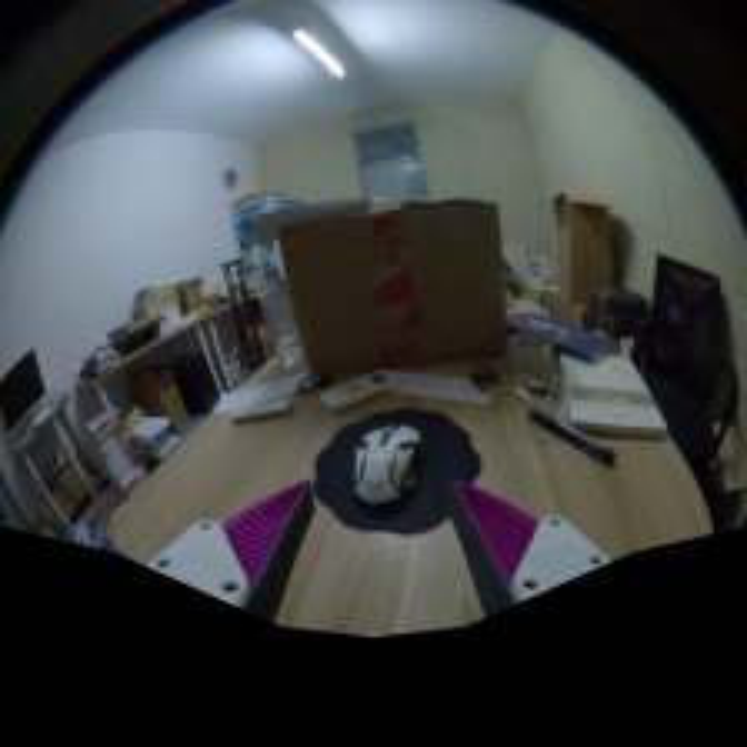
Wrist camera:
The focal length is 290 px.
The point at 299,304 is 15.8 centimetres above the tabletop.
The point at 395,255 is 22.1 centimetres above the tabletop.
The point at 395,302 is 13.5 centimetres above the tabletop.
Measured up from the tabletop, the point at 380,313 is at 11.6 centimetres.
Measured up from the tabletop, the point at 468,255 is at 20.8 centimetres.
